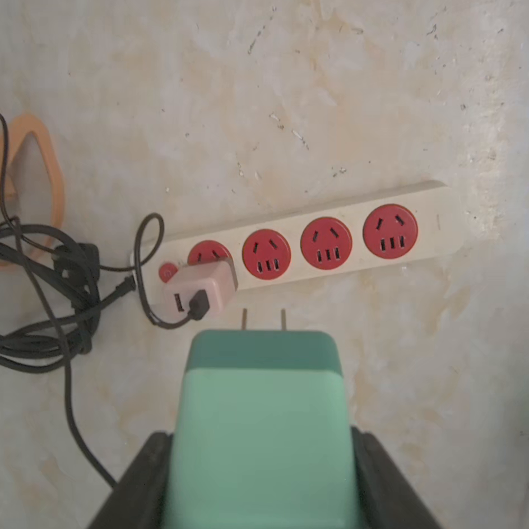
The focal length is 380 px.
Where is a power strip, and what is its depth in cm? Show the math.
Location: (429, 200)
Opposite edges: (144, 280), (461, 213)
Size in the image = √((461 - 144)² + (280 - 213)²) = 324 px
Real size ≈ 24.0 cm
Depth = focal length × real size / size in the image = 380 × 24.0 / 324 = 28.1 cm
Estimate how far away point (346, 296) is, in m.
0.309
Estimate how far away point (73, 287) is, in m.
0.310
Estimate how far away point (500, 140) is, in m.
0.266
